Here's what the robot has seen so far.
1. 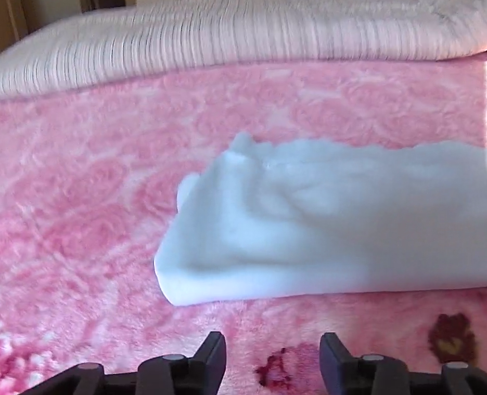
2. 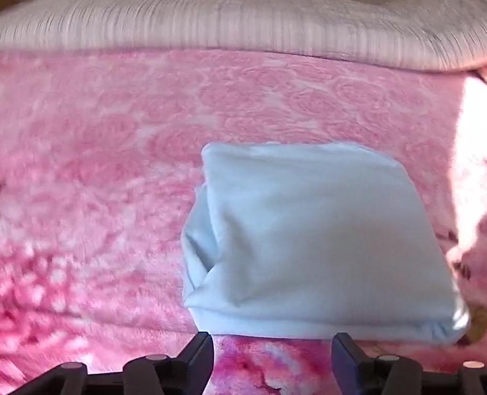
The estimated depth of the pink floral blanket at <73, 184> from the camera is 0.43m.
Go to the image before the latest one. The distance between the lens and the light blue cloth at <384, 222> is 0.35m.
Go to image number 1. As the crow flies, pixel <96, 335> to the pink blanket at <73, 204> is 0.22m.
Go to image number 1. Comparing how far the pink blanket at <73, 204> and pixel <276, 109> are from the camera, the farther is pixel <276, 109>.
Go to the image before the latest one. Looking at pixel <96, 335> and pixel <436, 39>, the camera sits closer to pixel <96, 335>.
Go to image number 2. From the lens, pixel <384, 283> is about 0.29m away.
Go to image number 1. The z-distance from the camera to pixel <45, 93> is 0.85m.
